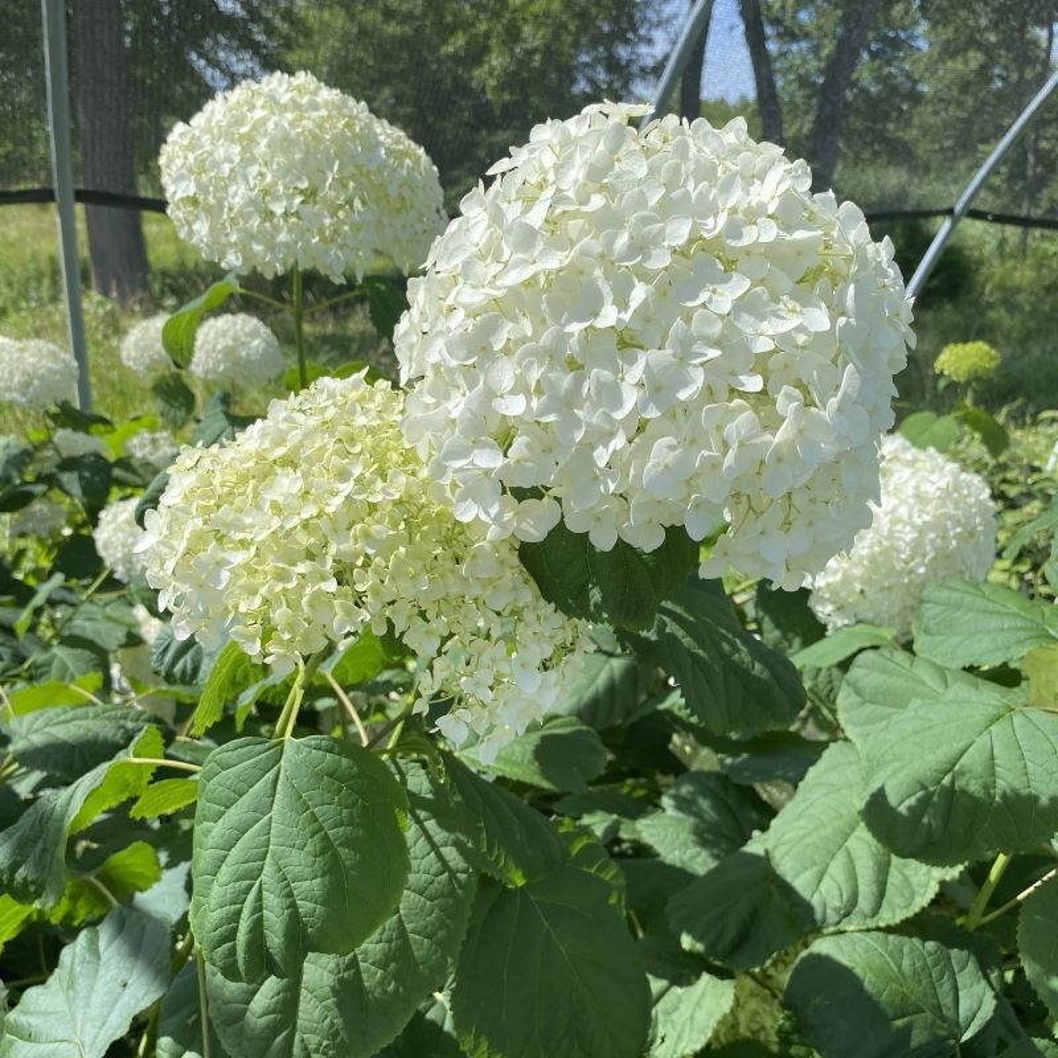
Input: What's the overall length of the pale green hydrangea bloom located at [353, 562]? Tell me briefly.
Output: 7.6 inches or so.
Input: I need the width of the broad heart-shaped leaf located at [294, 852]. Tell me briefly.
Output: 3.5 inches or so.
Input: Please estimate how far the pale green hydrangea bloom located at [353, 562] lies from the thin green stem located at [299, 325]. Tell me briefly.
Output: Around 19.4 inches.
